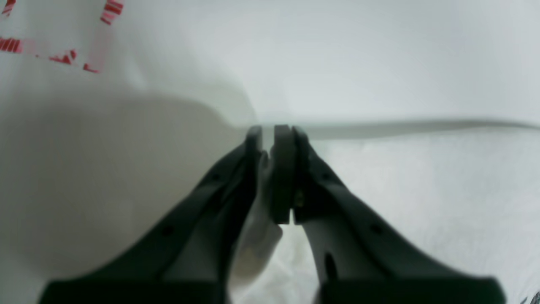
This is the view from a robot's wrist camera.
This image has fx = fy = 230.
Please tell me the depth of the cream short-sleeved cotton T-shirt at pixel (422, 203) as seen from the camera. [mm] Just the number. 152
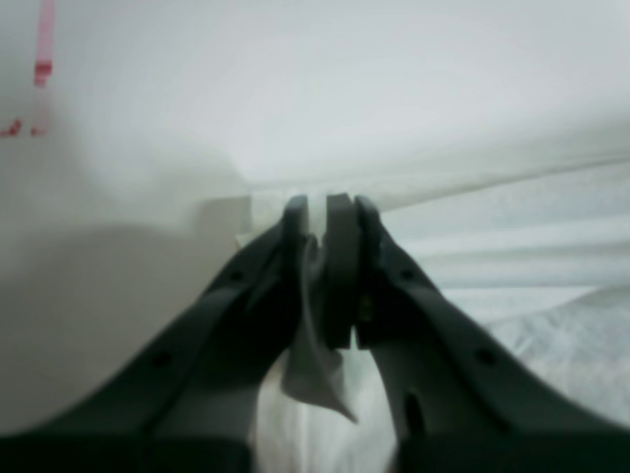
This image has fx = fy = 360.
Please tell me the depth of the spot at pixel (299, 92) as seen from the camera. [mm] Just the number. 201
